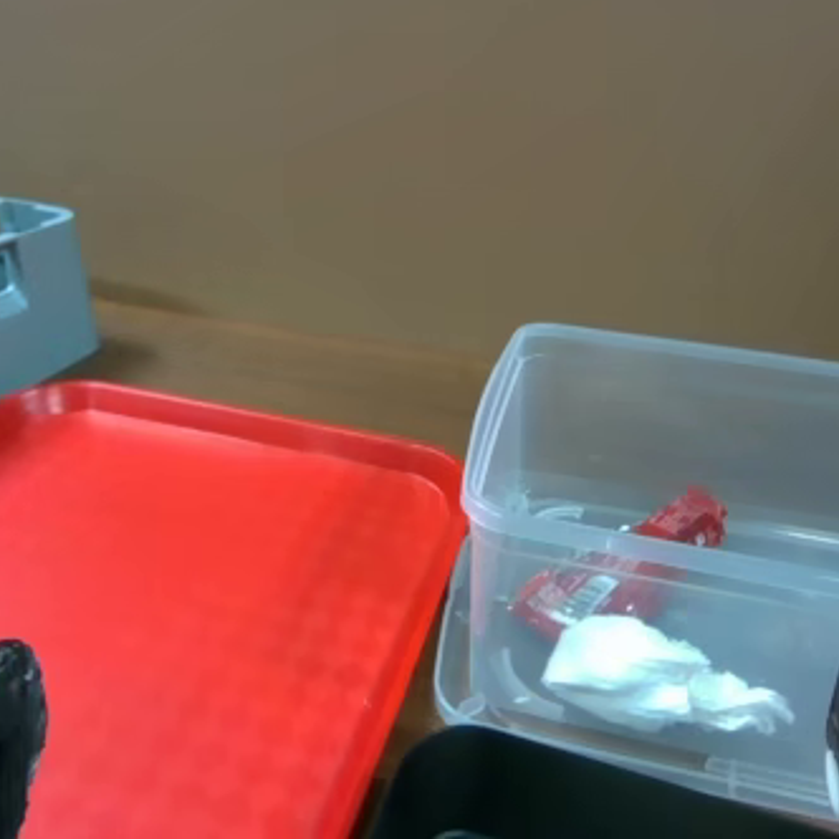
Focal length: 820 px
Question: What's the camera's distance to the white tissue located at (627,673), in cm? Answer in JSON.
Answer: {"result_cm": 29.6}

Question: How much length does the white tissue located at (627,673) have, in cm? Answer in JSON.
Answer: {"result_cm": 6.9}

